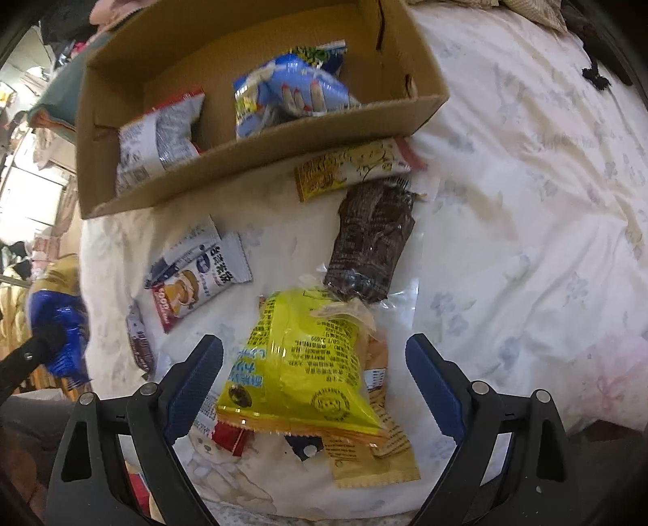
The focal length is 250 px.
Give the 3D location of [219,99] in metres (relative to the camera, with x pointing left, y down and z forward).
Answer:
(0.092, -0.165, 0.189)

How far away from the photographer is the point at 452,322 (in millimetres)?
138

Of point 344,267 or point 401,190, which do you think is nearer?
point 344,267

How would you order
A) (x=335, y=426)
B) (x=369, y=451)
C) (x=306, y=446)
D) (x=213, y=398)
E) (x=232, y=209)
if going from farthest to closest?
(x=232, y=209) > (x=213, y=398) > (x=306, y=446) > (x=369, y=451) > (x=335, y=426)

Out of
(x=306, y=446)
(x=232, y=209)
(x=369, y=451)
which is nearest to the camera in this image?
(x=369, y=451)

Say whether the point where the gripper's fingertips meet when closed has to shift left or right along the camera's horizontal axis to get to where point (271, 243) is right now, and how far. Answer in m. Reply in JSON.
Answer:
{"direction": "left", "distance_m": 0.032}

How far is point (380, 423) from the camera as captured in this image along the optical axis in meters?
0.091

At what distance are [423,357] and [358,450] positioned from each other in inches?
3.07

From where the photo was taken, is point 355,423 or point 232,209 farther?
point 232,209

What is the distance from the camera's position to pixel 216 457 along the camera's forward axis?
156mm

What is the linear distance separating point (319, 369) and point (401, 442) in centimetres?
7.7

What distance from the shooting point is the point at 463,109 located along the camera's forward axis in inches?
6.05

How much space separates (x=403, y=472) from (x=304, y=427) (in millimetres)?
79

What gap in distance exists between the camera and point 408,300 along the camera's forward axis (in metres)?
0.150

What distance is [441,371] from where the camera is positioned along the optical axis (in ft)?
0.254

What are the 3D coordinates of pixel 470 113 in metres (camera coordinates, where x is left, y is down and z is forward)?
(-0.135, -0.134, 0.151)

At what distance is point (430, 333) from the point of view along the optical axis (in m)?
0.141

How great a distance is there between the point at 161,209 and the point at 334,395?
0.239 metres

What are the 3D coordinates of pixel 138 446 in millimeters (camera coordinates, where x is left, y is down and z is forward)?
(46, 47, 41)

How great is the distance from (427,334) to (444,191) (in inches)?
3.88

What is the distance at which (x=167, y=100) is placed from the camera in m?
0.197

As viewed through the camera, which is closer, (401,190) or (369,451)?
(369,451)

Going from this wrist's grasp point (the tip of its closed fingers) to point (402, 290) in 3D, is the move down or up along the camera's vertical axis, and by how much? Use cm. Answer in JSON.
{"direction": "up", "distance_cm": 2.3}

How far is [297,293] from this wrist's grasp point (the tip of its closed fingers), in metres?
0.026

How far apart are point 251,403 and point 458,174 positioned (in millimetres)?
191

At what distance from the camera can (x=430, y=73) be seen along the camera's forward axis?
3.56 inches

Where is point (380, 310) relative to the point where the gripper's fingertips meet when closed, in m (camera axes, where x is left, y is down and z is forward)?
(-0.041, -0.010, 0.024)
